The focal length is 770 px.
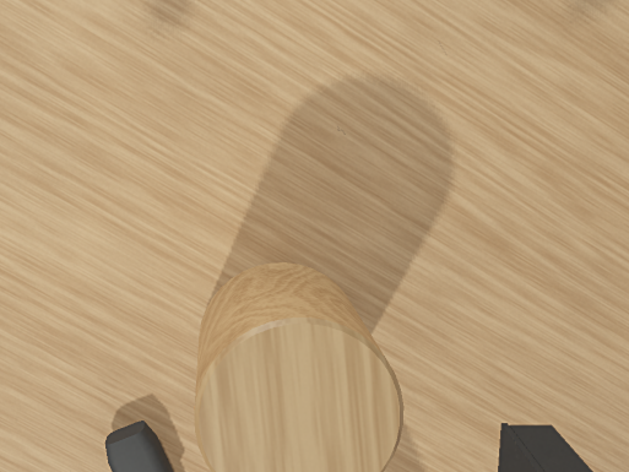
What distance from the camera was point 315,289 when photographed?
208mm

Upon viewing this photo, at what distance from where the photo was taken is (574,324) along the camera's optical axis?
25.2cm

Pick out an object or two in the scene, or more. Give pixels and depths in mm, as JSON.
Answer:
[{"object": "cylinder", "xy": [292, 392], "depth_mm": 182}]

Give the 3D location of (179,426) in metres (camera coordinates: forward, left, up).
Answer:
(0.242, 0.043, -0.060)

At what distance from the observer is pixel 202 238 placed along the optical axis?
0.232 m

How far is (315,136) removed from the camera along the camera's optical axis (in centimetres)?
23.0

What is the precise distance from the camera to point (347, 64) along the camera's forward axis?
22.7 centimetres

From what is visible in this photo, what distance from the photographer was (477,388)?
252mm

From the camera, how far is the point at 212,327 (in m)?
0.205

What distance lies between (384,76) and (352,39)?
0.014 meters

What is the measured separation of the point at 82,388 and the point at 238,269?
6.2 centimetres

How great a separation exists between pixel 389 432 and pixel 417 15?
11.8 centimetres

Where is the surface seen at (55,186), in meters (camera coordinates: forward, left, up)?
(0.223, 0.077, 0.015)

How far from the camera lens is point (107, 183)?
8.86 inches

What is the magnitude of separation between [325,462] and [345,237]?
0.075 metres
